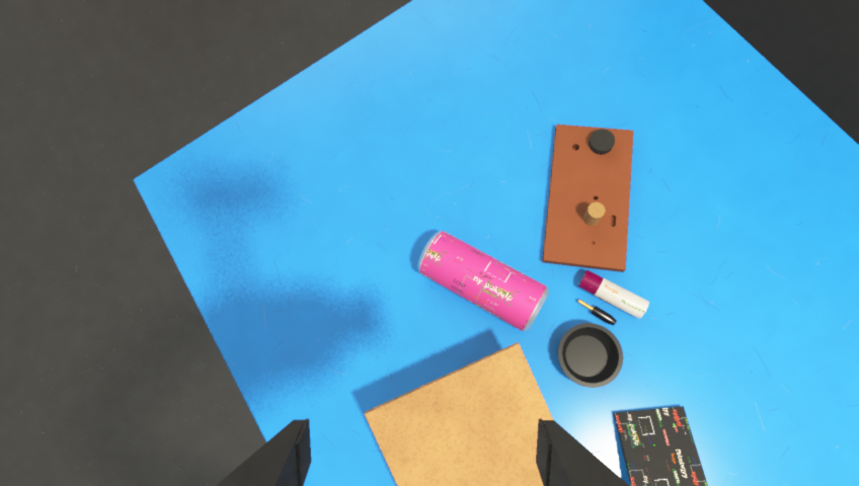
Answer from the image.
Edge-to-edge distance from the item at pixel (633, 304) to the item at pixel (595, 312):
0.9 centimeters
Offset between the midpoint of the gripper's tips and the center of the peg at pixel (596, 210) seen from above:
24.0 centimeters
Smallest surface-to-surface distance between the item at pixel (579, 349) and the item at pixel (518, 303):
3.3 centimeters
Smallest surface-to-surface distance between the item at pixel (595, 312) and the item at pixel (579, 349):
1.1 centimeters
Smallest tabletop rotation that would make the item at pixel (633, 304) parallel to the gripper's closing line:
30°
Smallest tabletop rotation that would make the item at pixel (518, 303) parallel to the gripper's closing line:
31°
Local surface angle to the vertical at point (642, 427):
77°
